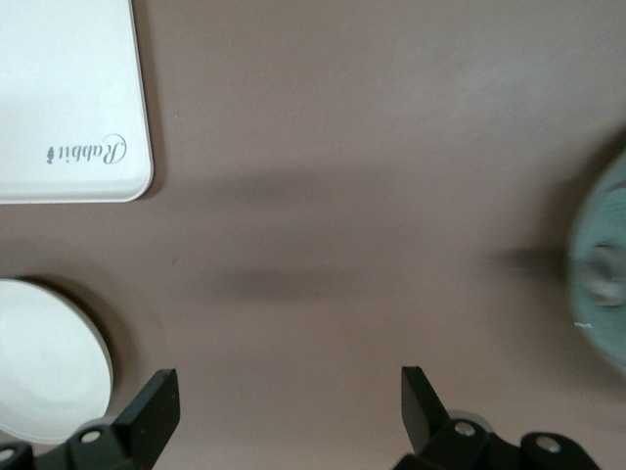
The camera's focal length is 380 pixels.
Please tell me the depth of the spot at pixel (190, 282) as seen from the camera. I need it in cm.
38.2 cm
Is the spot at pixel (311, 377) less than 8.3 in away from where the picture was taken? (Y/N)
N
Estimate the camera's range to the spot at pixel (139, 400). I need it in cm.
12.3 cm
